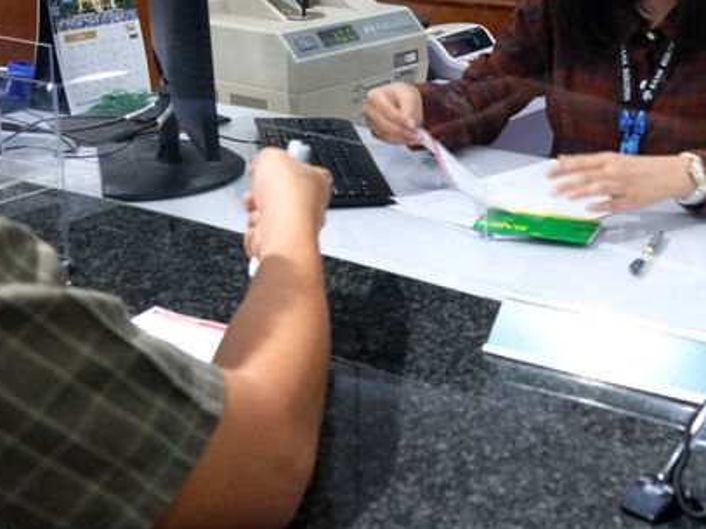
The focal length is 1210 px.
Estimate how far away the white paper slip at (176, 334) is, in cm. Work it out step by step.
Opposite edges: (134, 316), (218, 349)
Actual span ≈ 9.5 cm
Apparent span = √((218 − 134)² + (349 − 316)²) = 90 px
Distance from the camera = focal length × actual span ÷ apparent span = 1210 × 9.5 ÷ 90 = 127.7 cm
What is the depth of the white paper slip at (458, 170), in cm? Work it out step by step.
Opposite edges: (419, 140), (491, 203)
Actual span ≈ 14.7 cm
Apparent span = √((491 − 419)² + (203 − 140)²) = 96 px
Distance from the camera = focal length × actual span ÷ apparent span = 1210 × 14.7 ÷ 96 = 185.3 cm
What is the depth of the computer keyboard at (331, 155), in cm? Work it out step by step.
Opposite edges: (281, 117), (384, 206)
Actual span ≈ 22.0 cm
Apparent span = √((384 − 281)² + (206 − 117)²) = 136 px
Distance from the camera = focal length × actual span ÷ apparent span = 1210 × 22.0 ÷ 136 = 195.7 cm
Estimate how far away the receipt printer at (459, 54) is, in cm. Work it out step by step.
Opposite edges: (427, 47), (494, 47)
Actual span ≈ 14.5 cm
Apparent span = 494 − 427 = 67 px
Distance from the camera = focal length × actual span ÷ apparent span = 1210 × 14.5 ÷ 67 = 261.9 cm
